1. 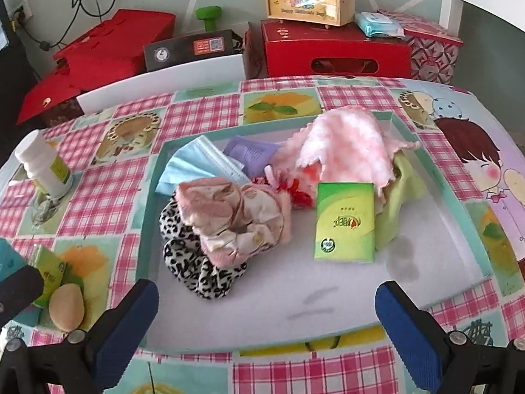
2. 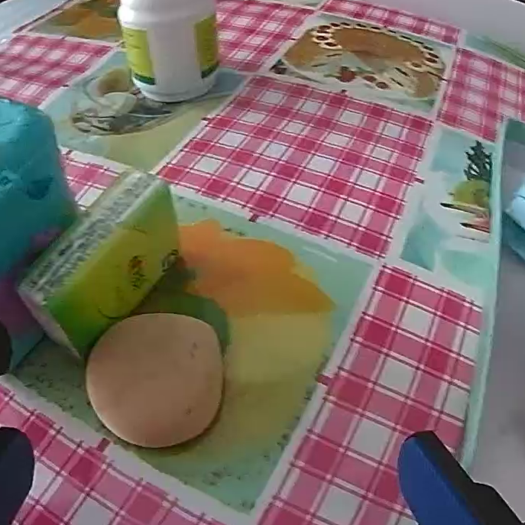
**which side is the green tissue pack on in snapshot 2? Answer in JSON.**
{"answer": "left"}

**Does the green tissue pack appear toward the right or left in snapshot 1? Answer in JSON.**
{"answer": "right"}

